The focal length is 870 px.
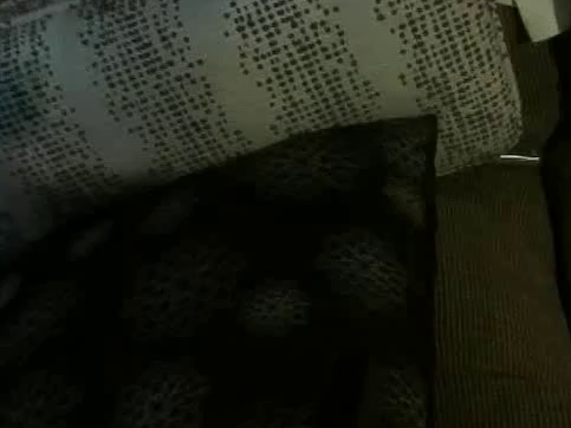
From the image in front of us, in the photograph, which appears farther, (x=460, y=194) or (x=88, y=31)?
(x=460, y=194)

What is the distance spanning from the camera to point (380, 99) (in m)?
0.758

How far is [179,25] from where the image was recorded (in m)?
0.753

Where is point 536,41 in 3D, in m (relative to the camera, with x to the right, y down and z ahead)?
(0.251, -0.174, 0.856)

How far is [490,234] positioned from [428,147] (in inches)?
5.10

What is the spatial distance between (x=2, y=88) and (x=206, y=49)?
182 mm

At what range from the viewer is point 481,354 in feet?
2.411

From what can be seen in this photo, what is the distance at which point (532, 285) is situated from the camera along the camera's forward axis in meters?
0.814

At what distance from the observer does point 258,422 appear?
53.8 cm

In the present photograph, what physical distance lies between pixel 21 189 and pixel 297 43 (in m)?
0.290

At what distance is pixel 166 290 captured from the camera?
2.166 ft

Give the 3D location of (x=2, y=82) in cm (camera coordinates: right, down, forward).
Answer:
(-23.3, -11.0, 80.4)

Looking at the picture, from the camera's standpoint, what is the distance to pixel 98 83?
0.778 metres

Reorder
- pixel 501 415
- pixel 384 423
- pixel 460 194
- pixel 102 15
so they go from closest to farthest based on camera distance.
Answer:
pixel 384 423
pixel 501 415
pixel 102 15
pixel 460 194

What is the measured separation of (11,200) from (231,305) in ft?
1.044

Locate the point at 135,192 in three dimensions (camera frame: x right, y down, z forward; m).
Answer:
(-0.130, -0.018, 0.819)

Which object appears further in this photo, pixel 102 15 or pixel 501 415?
pixel 102 15

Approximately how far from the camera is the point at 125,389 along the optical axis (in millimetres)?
604

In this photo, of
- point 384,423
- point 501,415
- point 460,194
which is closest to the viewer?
point 384,423

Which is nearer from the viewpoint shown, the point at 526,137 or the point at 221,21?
the point at 221,21

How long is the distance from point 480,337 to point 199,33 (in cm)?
34.9

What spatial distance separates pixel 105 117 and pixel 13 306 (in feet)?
0.579

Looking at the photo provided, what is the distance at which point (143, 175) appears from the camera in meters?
0.808
